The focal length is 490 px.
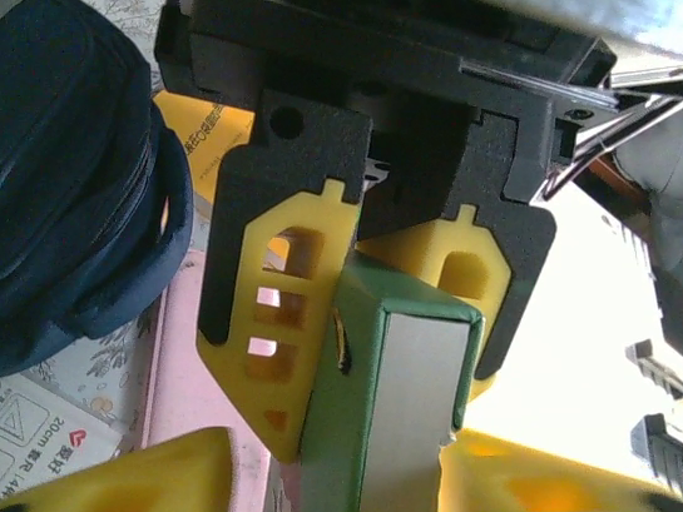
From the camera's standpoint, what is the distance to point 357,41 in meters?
0.09

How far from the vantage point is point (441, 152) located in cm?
10.2

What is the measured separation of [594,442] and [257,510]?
442 mm

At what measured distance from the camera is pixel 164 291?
0.34 metres

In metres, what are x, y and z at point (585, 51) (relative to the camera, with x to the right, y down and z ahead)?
(0.047, -0.039, 0.095)

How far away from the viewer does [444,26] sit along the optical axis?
91 millimetres

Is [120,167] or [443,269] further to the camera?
[120,167]

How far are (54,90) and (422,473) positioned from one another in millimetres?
316

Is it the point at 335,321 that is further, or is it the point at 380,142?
the point at 380,142

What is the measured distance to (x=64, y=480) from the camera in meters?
0.07

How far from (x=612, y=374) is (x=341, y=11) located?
0.72m

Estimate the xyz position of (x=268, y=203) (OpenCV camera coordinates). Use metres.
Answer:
(-0.013, -0.009, 0.088)

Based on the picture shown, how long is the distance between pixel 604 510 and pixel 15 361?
0.930ft

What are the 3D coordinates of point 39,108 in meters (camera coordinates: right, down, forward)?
(-0.176, -0.086, 0.279)

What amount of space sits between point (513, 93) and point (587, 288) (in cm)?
72.3

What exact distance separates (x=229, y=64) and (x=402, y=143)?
0.05 m

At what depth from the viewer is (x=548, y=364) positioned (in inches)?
23.41

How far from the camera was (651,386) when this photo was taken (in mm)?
718

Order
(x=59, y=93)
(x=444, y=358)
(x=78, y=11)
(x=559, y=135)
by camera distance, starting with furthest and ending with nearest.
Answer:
(x=78, y=11), (x=59, y=93), (x=559, y=135), (x=444, y=358)

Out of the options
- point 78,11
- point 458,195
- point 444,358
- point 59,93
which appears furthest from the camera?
point 78,11

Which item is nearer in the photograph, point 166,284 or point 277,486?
point 277,486

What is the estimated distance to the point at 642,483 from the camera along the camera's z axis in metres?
0.07

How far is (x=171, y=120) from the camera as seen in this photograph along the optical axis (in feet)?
1.36
